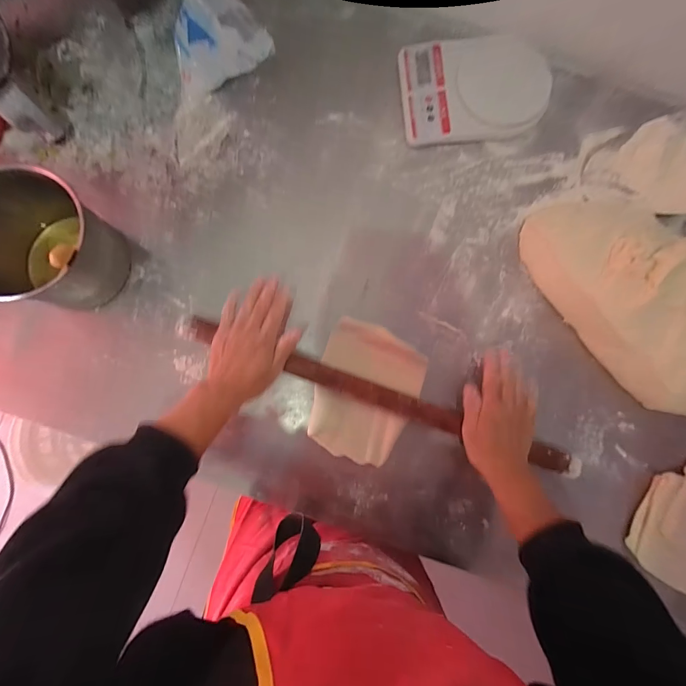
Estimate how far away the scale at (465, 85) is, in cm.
49.5
